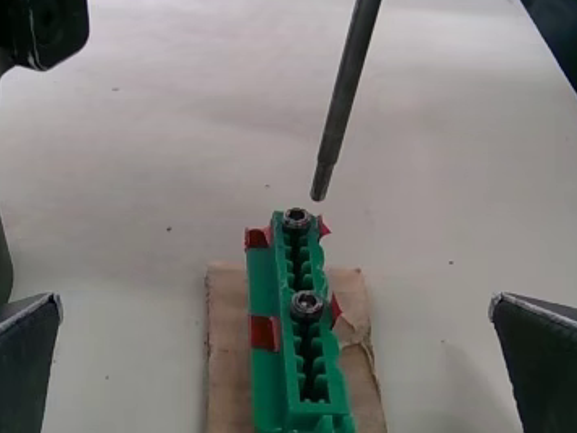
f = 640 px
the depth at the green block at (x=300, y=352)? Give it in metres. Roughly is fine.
0.10 m.
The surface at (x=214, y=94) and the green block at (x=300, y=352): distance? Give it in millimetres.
105 mm.
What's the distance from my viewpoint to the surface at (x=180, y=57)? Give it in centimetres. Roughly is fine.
20 cm.
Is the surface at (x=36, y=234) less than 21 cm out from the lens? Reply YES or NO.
YES.
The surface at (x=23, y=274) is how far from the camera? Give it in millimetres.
117 mm.
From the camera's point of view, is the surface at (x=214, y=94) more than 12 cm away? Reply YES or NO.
YES.
